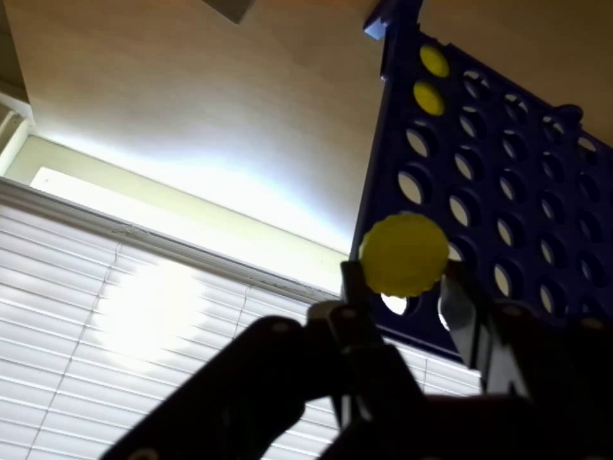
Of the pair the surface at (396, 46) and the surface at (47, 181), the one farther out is the surface at (47, 181).
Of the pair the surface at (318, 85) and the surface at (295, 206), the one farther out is the surface at (295, 206).
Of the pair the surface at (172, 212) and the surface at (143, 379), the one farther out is the surface at (172, 212).
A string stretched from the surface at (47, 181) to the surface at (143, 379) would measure 322 mm.
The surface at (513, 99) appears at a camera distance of 316 mm.
